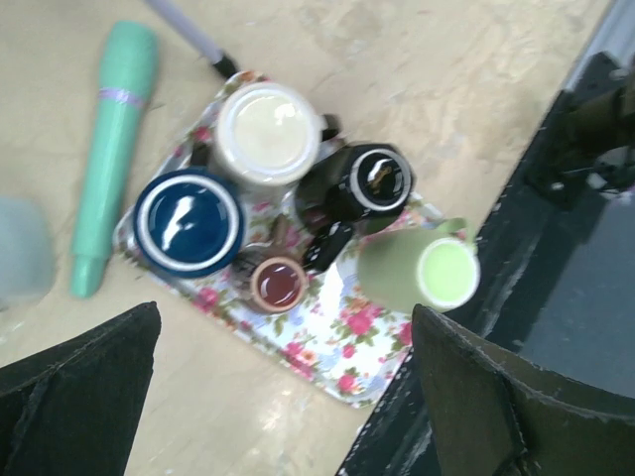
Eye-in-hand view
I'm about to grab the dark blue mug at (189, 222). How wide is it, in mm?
78 mm

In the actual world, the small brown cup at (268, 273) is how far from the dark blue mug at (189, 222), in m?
0.069 m

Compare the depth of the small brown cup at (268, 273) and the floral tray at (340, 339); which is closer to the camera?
the small brown cup

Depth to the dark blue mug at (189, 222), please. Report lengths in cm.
31.0 cm

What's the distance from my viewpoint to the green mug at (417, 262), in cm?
33.9 cm

